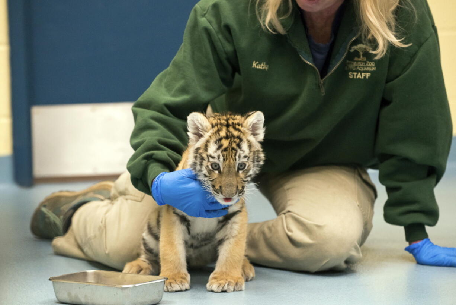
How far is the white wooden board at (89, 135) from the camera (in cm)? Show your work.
Edges: (32, 150), (133, 150)
Actual size ≈ 34.9 cm
Size in pixels = 133 − 32 = 101 px
Focal length ≈ 1820 px
Distance = focal length × actual size ÷ size in pixels = 1820 × 34.9 ÷ 101 = 628.9 cm
